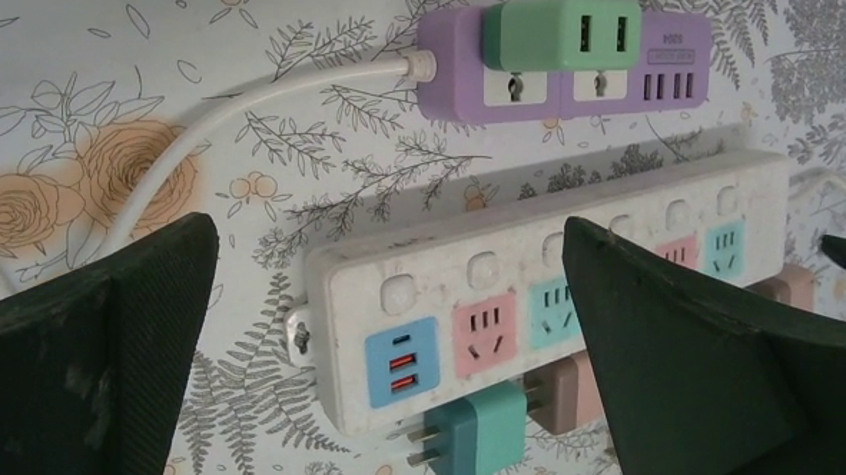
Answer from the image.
Input: To put the green plug at the image centre by turning the camera, should the camera turn right or left?
1. left 2. right
Output: 2.
Input: If the photo is revealed on screen with a downward wipe, which of the green plug or the teal adapter shows up first?
1. the green plug 2. the teal adapter
Output: 1.
Input: Which image direction, left or right, takes a centred tool toward the green plug?
1. right 2. left
Output: 1.
